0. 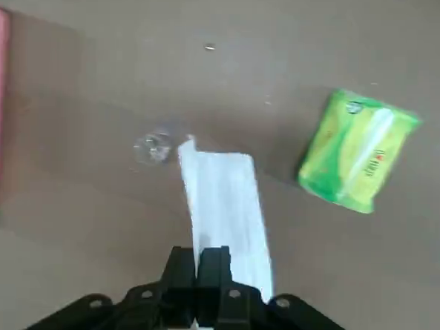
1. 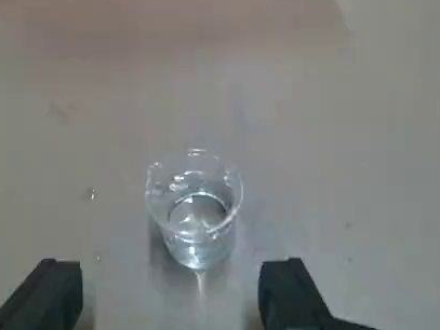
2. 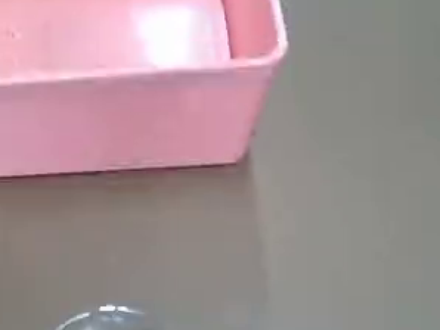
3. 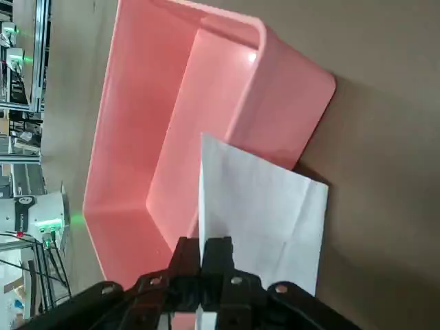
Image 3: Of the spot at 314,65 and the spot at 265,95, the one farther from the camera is the spot at 314,65.
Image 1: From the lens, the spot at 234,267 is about 20 cm away.
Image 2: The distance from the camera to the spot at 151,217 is 33 cm.
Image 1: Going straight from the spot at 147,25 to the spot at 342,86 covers 14 cm.
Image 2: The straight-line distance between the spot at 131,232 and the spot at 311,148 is 12 cm.
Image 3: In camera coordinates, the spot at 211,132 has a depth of 33 cm.
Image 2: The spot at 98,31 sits 40 cm from the camera.
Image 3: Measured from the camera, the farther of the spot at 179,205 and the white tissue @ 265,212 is the spot at 179,205.
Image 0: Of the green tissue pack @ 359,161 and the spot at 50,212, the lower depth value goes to the green tissue pack @ 359,161.
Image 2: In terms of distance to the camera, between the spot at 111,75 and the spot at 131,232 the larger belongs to the spot at 131,232.
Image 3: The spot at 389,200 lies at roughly 18 cm from the camera.
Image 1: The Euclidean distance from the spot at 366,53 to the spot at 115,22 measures 17 cm.
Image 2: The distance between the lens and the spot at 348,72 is 39 cm.
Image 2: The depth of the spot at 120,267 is 31 cm.
